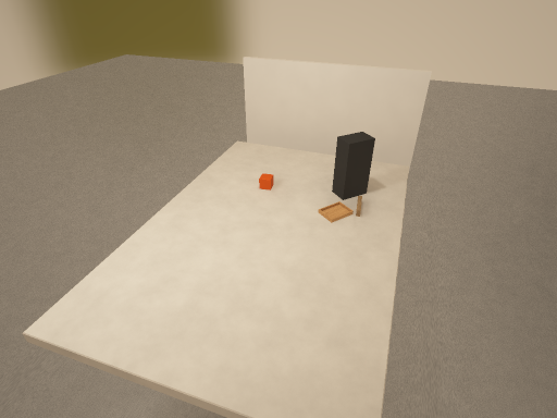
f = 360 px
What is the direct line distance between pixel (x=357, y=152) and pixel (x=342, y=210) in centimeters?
17 cm
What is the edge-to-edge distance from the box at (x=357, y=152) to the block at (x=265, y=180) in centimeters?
19 cm
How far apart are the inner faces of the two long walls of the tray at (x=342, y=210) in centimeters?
5 cm
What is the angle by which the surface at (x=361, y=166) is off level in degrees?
90°
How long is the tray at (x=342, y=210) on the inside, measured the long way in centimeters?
7 cm
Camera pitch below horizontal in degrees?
34°
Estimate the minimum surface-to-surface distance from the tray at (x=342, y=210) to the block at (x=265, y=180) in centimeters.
19 cm
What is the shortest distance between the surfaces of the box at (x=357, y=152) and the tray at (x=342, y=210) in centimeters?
3 cm
